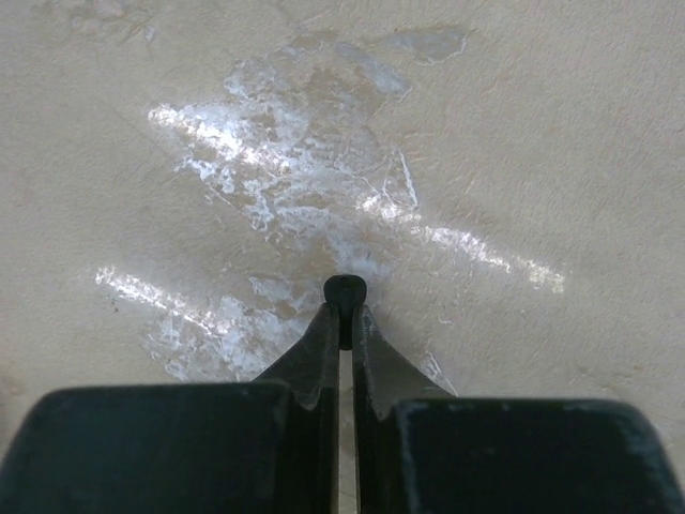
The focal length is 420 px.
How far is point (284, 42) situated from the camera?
0.16 m

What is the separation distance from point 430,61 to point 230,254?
105mm

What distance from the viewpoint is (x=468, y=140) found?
158 mm

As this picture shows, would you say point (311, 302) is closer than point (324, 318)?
No

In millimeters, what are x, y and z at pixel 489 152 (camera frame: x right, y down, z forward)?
(52, -42, 158)

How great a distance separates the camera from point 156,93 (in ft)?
0.53

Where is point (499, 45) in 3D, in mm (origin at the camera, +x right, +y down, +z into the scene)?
(56, -82, 157)

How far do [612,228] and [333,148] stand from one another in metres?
0.11

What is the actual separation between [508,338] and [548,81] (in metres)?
0.10

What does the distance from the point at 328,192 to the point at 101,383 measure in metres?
0.12

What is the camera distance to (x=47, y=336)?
16.5 centimetres

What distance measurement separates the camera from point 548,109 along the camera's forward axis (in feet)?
0.52

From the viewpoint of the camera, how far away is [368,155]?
159 mm

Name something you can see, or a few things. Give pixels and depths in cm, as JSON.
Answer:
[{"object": "table", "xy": [535, 129], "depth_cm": 15.7}]

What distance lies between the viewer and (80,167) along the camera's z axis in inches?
6.38

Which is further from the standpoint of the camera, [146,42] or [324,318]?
[146,42]

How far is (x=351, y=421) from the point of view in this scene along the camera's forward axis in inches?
6.43
